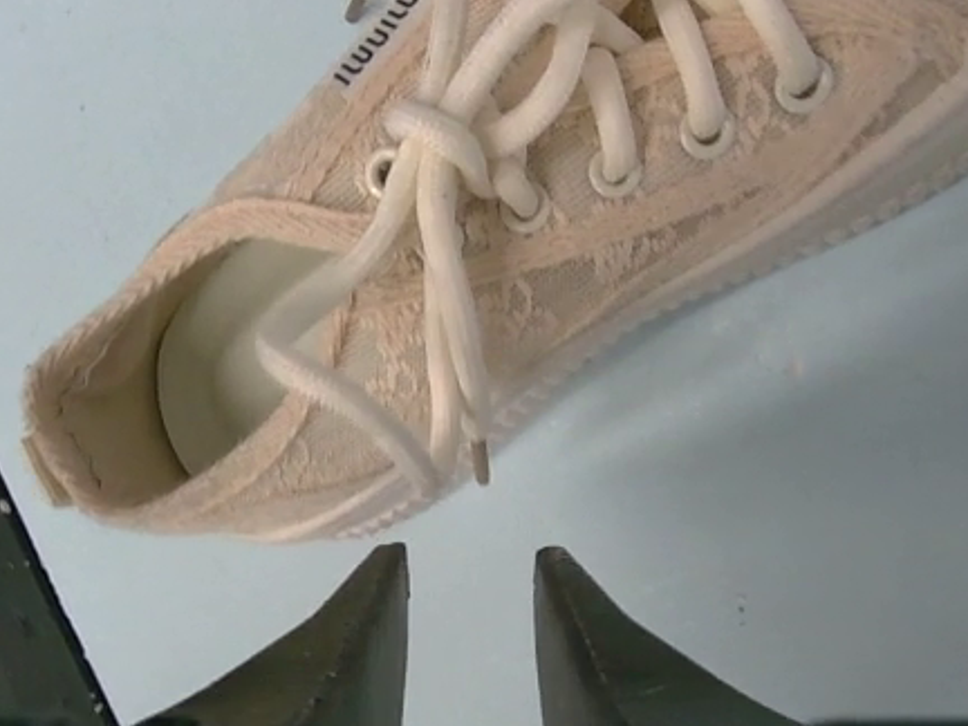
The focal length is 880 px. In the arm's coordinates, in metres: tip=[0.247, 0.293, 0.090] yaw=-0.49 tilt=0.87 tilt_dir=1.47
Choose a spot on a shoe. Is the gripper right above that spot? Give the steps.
Shoe: pixel (489, 256)
Spot straight below the gripper: (597, 501)
Offset right in the image ≈ 0.001 m
Offset up in the image ≈ 0.051 m
Image right, in the arm's axes = (cos(yaw), sin(yaw)) = (cos(-0.49), sin(-0.49)) = (0.882, -0.471)
Image up, in the arm's axes = (-sin(yaw), cos(yaw)) = (0.471, 0.882)
Move = offset right × image right + offset up × image up = 0.001 × (0.882, -0.471) + 0.051 × (0.471, 0.882) = (0.025, 0.045) m
New position = tip + move = (0.247, 0.293) + (0.025, 0.045) = (0.272, 0.338) m
Length of the move = √(0.025² + 0.045²) = 0.051 m
Lined up (within 0.02 m)? 0.051 ≥ 0.02, so no
